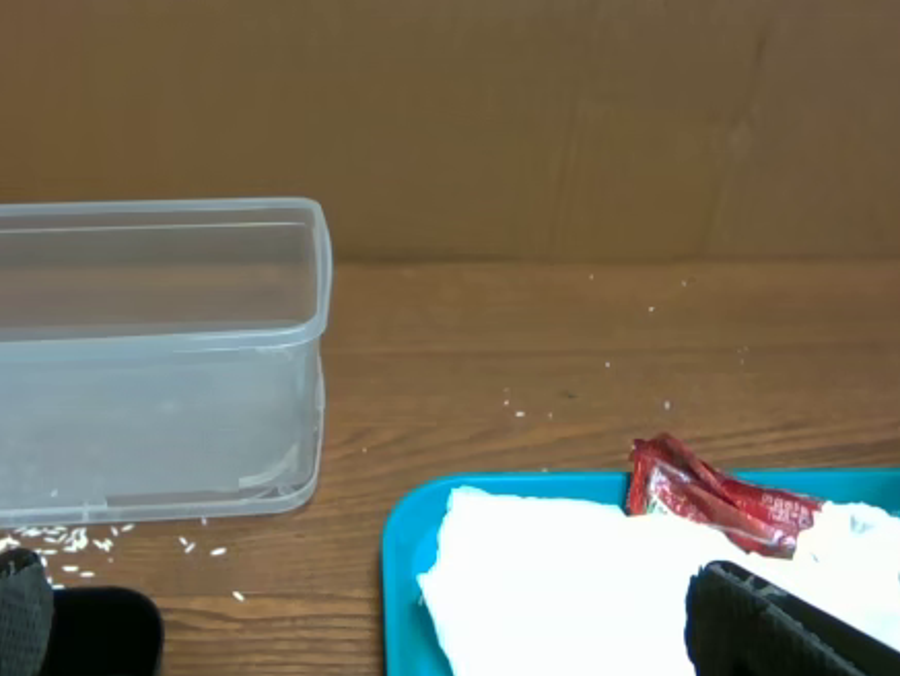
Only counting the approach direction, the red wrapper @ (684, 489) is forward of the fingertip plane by 18.5 cm.
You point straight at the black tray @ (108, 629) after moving 9.9 cm left and 12.9 cm down.
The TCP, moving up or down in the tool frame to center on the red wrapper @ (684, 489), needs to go 12.6 cm down.
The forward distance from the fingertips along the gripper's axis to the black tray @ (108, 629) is 10.5 cm.
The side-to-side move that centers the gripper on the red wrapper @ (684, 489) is 14.7 cm right.
